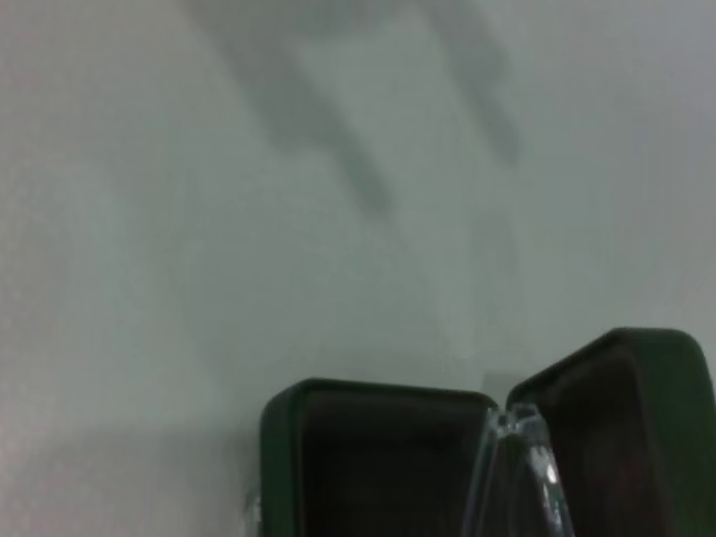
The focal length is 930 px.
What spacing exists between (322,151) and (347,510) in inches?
3.99

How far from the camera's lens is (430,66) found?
0.958 feet

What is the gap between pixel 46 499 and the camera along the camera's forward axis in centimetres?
18.4

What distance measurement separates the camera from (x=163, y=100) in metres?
0.233

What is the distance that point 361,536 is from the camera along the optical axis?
20.0 cm

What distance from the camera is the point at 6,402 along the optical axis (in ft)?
0.611

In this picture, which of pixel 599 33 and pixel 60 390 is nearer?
pixel 60 390

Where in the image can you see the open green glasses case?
(376, 516)

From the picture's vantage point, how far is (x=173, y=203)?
0.734 feet

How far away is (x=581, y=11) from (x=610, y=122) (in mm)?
45

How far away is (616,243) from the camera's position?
1.023 feet

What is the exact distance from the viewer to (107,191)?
215 mm

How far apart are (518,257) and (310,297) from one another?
78mm

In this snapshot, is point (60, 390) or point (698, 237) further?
point (698, 237)

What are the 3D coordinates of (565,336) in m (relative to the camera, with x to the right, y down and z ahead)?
(0.063, 0.021, 0.284)

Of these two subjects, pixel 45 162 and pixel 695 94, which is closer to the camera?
pixel 45 162

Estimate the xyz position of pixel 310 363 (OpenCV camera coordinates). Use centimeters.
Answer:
(-1.2, 2.4, 23.0)
